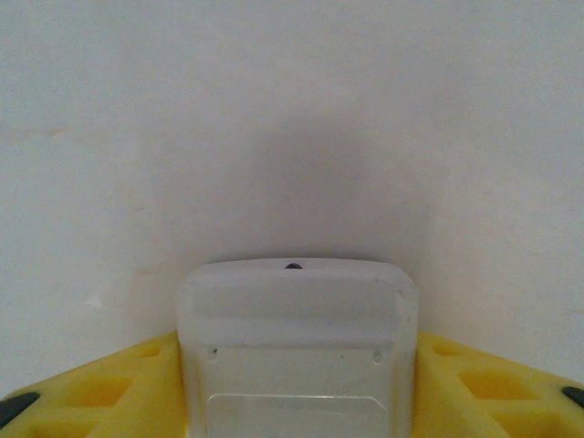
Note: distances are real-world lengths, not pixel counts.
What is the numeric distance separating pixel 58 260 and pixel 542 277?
0.129m

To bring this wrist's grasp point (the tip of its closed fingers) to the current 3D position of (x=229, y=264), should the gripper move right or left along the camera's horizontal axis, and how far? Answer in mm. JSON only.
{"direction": "left", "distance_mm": 17}

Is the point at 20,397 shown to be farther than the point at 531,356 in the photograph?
No

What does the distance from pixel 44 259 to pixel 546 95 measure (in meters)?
0.135

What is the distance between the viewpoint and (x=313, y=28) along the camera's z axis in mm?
85

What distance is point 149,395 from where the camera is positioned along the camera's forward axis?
2.53 inches

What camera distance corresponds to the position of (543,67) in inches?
3.31

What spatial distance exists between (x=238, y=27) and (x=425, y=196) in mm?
62

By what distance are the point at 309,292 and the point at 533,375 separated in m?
0.045

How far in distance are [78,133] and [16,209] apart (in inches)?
1.08

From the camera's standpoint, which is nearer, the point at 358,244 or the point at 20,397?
the point at 20,397

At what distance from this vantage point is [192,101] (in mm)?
88

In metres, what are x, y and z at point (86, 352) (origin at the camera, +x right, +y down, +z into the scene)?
(-0.059, 0.038, 0.101)

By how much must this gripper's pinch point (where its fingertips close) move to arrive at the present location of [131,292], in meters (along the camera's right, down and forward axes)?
(-0.045, -0.015, 0.004)

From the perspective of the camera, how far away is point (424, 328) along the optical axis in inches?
3.79

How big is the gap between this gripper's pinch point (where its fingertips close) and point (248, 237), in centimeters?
3.3

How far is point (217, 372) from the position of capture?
8.0 cm

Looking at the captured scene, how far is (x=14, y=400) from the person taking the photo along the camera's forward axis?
6.2 cm

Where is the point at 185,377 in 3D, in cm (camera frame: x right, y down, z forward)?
(-2.5, 3.6, 8.2)

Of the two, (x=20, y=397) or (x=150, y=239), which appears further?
(x=150, y=239)

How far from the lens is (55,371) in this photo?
0.103 meters

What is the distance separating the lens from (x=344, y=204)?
91 millimetres

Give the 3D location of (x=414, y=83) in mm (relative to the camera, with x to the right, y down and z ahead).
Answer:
(29, -32, 86)

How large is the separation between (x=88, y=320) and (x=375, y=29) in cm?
10.7
